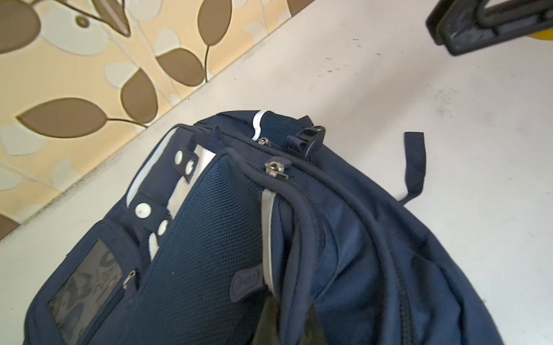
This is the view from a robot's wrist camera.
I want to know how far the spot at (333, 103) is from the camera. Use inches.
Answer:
Close to 15.9in.
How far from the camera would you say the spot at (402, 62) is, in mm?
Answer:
Roughly 409mm.
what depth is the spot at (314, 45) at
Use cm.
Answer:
50.9cm, roughly.
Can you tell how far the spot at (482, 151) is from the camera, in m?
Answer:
The depth is 0.289m.
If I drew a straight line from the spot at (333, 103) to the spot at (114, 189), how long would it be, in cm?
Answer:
My estimate is 40.0cm.
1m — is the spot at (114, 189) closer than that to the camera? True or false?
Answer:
true
